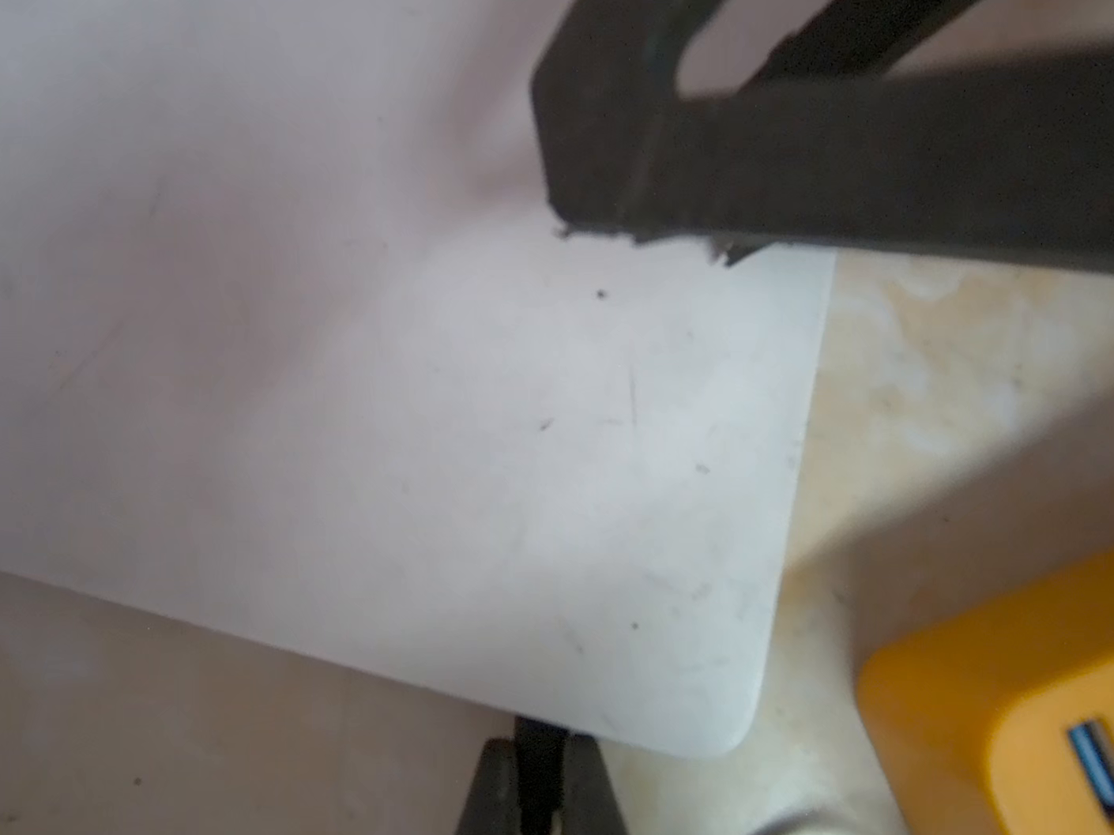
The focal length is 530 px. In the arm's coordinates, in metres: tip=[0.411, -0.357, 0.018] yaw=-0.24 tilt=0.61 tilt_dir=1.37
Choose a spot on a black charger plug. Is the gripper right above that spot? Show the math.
Black charger plug: pixel (541, 776)
Going straight down, the gripper lands at: (535, 765)
Gap right in the image: about 0.001 m
Gap up in the image: about -0.001 m
Image right, in the arm's axes = (cos(yaw), sin(yaw)) = (cos(-0.24), sin(-0.24)) = (0.971, -0.238)
Image up, in the arm's axes = (-sin(yaw), cos(yaw)) = (0.238, 0.971)
Move = gap right * image right + gap up * image up = 0.001 * (0.971, -0.238) + (-0.001) * (0.238, 0.971) = (0.001, -0.001) m
New position = tip + move = (0.411, -0.357) + (0.001, -0.001) = (0.412, -0.358) m
Distance to move = sqrt(0.001^2 + (-0.001)^2) = 0.001 m
Lined up (within 0.02 m)? 0.001 < 0.02, so yes
